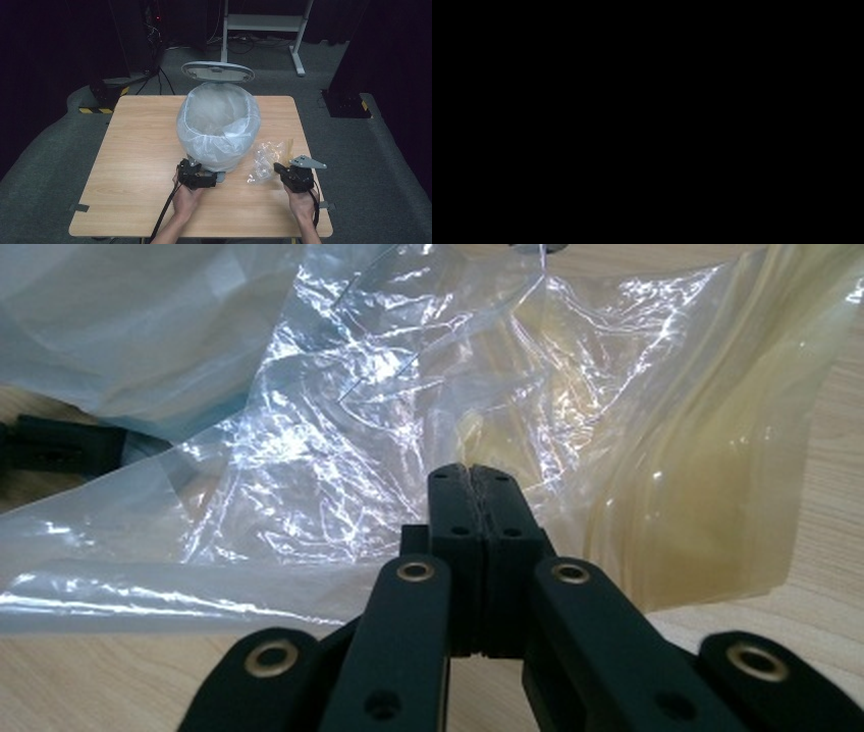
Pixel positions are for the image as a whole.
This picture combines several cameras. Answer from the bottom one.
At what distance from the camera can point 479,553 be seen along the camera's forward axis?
0.080 meters

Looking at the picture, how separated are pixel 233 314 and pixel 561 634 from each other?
0.472 feet

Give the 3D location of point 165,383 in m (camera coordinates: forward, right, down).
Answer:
(0.157, -0.094, -0.037)

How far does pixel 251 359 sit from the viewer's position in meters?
0.166

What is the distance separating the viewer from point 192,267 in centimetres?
13.3

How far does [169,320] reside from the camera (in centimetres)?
14.0

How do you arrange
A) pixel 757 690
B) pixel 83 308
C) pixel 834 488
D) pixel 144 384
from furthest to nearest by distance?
pixel 834 488 → pixel 144 384 → pixel 83 308 → pixel 757 690

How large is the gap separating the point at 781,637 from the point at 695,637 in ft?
0.099

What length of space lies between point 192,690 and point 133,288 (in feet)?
0.460

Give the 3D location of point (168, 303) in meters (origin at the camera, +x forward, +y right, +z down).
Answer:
(0.137, -0.082, -0.058)

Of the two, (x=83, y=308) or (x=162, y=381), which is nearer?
(x=83, y=308)

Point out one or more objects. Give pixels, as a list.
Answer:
- plastic sheet (337, 448)

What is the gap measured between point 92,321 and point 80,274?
0.016m

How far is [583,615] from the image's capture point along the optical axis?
0.205ft

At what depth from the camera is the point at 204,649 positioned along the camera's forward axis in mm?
174

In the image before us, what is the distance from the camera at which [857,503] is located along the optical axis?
194mm

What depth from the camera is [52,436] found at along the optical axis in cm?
19.3

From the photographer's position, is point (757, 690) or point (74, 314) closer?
point (757, 690)
